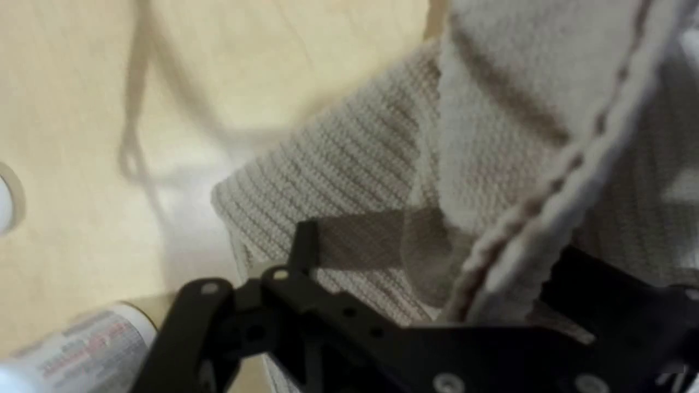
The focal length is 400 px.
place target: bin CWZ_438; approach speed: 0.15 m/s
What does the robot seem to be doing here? Handling or folding a cloth
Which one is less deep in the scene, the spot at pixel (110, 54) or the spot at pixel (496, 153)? the spot at pixel (496, 153)
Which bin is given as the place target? CWZ_438
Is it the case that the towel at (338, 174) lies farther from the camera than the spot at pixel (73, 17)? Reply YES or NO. NO
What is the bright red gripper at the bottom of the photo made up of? The gripper is black, not red, with jointed parts and visible screws.
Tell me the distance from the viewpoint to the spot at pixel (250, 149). 6.9 in
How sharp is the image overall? Somewhat soft and blurry
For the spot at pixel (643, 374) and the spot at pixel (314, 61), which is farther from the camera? the spot at pixel (314, 61)
